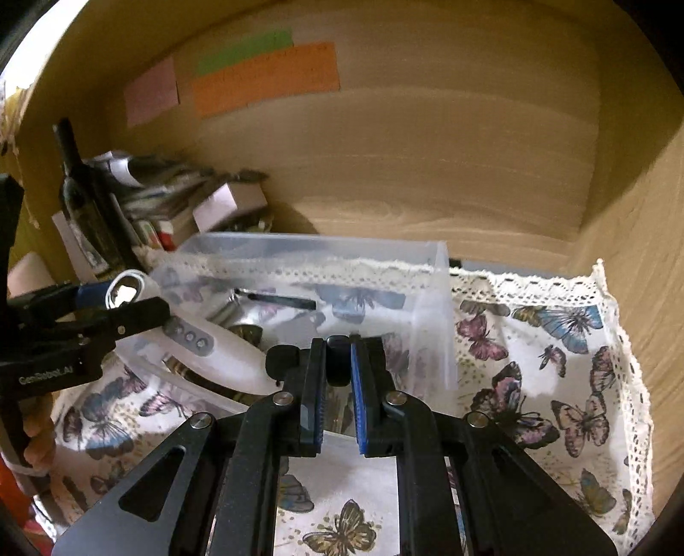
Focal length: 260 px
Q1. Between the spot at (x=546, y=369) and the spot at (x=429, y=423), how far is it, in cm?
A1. The real-world distance between the spot at (x=429, y=423) and the spot at (x=546, y=369) is approximately 18.9 centimetres.

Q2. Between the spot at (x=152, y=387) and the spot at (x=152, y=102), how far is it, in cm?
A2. The real-world distance between the spot at (x=152, y=102) and the spot at (x=152, y=387) is approximately 41.2 centimetres.

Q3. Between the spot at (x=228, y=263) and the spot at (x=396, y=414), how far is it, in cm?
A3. The real-world distance between the spot at (x=396, y=414) and the spot at (x=228, y=263) is approximately 27.0 centimetres.

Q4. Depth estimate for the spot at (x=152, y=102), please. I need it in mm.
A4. The spot at (x=152, y=102) lies at roughly 268 millimetres from the camera.

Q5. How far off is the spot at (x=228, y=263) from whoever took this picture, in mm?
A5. The estimated depth of the spot at (x=228, y=263) from the camera is 291 millimetres.

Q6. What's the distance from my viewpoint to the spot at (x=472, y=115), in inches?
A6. Looking through the camera, the spot at (x=472, y=115) is about 8.3 inches away.

